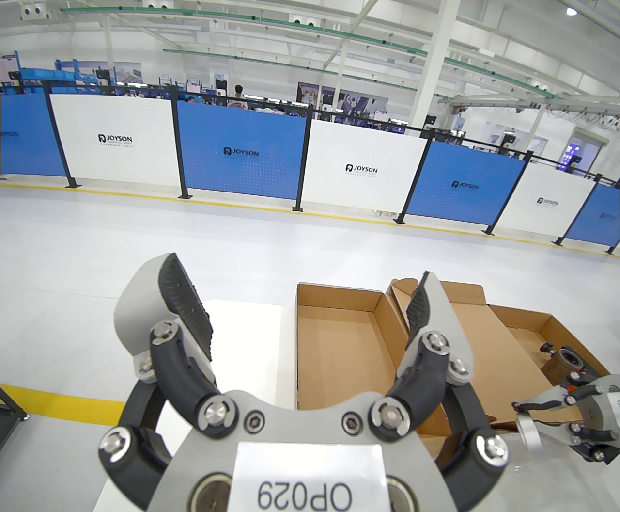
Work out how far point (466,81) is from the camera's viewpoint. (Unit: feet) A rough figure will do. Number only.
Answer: 15
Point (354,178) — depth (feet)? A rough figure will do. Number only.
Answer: 9
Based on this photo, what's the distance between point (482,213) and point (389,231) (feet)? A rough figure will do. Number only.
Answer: 5
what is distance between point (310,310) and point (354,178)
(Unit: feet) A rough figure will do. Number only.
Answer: 9
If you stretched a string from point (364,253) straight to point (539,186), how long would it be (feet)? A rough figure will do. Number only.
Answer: 9
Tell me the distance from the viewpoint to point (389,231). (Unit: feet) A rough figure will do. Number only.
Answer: 9
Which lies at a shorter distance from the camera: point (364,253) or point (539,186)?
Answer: point (364,253)
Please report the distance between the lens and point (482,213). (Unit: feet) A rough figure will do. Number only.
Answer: 10
